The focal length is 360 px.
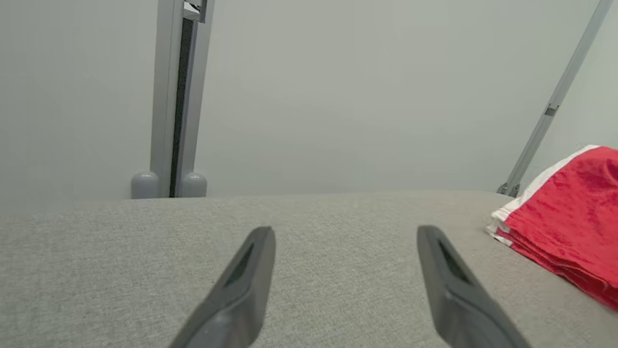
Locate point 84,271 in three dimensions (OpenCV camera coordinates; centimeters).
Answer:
(-11.6, 5.1, 19.3)

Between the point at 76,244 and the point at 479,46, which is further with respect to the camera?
the point at 479,46

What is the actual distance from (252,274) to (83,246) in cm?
17.4

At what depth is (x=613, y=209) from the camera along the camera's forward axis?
1.009 feet

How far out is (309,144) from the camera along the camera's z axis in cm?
69.4

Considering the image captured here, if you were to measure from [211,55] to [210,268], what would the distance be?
0.415 metres

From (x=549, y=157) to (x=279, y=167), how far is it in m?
0.856

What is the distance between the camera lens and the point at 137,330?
0.161m

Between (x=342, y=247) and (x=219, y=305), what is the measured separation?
196 millimetres

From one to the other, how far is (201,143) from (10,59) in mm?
243

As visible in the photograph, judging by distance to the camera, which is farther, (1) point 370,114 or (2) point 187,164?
(1) point 370,114

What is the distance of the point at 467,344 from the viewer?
0.064 m

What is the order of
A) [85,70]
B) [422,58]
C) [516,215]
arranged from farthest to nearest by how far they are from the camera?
[422,58]
[85,70]
[516,215]

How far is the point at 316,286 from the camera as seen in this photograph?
21.2 centimetres

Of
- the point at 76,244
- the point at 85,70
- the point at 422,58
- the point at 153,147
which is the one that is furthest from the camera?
the point at 422,58

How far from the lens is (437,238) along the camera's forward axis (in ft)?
0.299

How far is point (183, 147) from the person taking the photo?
1.960 feet

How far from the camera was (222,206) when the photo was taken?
0.296 metres

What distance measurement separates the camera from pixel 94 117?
518mm

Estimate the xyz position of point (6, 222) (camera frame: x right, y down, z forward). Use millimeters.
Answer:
(-178, 29, 225)

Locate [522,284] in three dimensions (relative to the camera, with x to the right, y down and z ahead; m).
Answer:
(0.172, 0.089, 0.265)

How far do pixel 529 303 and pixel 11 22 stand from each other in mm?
591

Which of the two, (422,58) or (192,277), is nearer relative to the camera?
(192,277)
